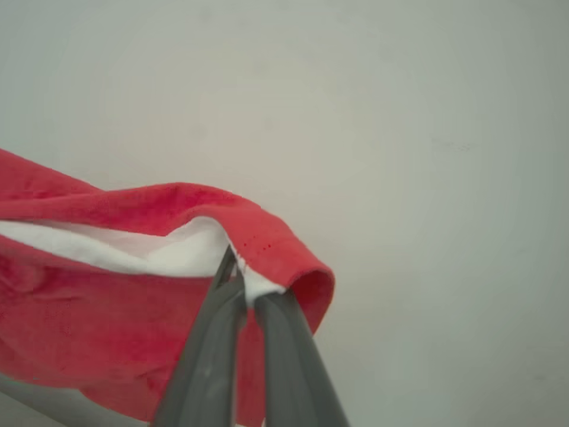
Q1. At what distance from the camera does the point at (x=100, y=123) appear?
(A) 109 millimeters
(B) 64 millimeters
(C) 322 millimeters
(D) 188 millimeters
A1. C

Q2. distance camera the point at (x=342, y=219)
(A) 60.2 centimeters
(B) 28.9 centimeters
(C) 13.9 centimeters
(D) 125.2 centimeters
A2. B

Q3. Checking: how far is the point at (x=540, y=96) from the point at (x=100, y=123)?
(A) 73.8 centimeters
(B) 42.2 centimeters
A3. B

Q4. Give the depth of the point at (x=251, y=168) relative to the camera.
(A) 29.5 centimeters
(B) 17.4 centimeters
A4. A

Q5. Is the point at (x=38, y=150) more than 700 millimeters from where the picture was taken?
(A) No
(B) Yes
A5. A

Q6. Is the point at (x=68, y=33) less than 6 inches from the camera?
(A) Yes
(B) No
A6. B

